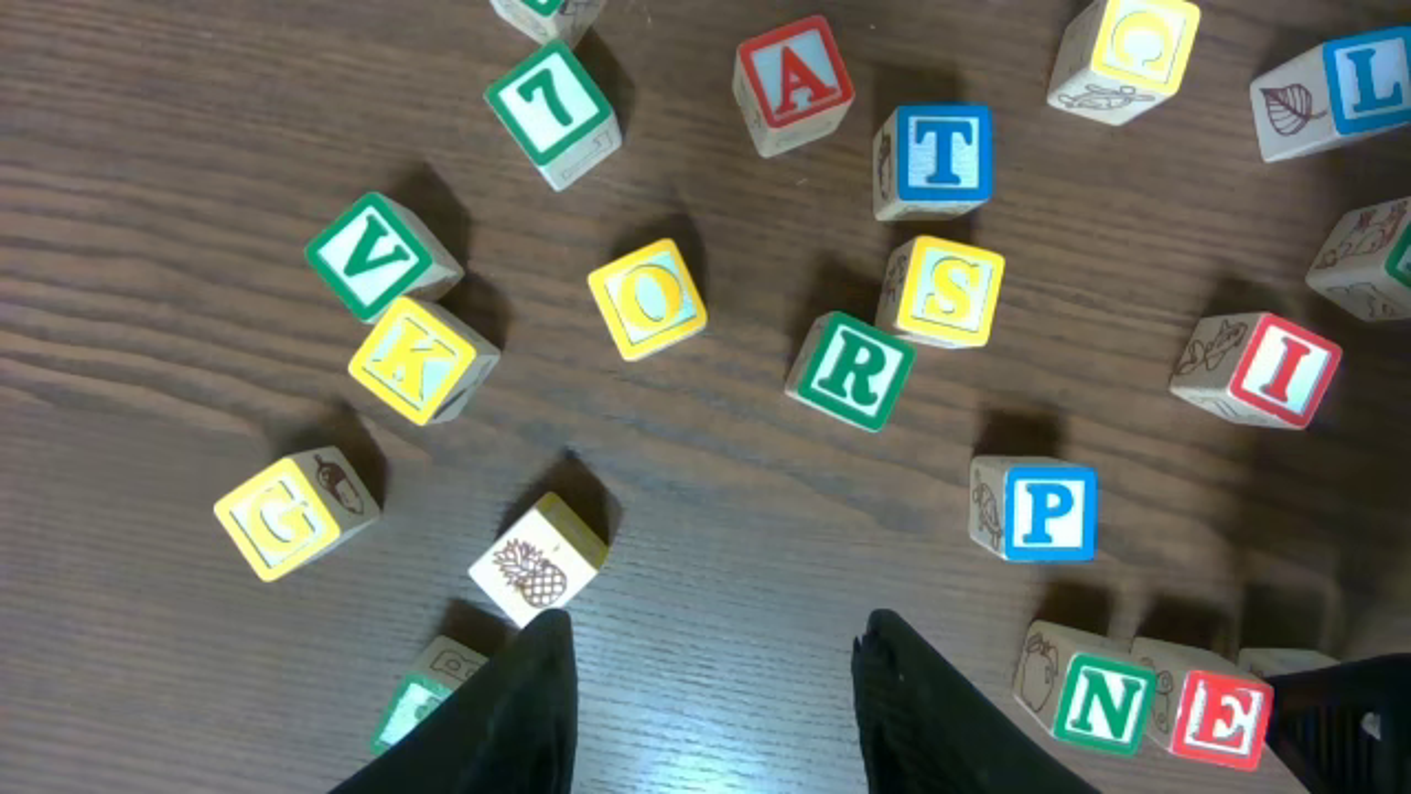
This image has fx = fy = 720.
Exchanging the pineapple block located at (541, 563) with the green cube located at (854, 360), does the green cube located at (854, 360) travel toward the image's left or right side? left
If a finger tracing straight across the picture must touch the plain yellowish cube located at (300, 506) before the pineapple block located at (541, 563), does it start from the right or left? left
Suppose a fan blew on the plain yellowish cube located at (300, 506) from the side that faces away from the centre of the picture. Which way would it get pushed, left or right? right
